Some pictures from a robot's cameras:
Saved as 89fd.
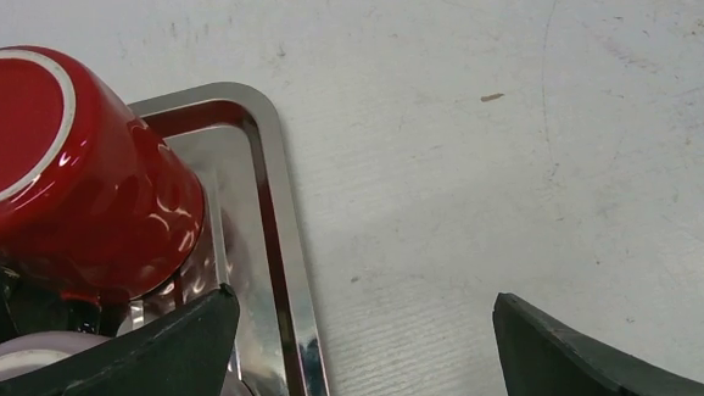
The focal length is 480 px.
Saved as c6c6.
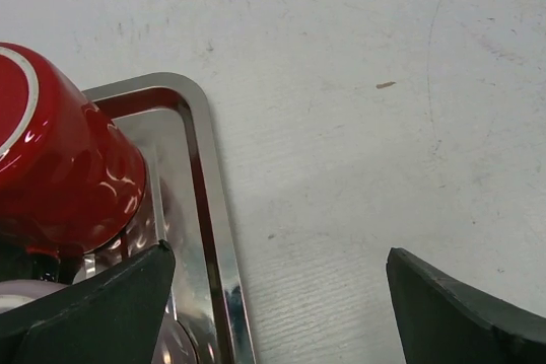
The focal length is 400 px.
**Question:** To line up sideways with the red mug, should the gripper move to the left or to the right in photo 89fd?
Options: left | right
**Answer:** left

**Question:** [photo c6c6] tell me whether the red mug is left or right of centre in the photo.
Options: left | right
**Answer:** left

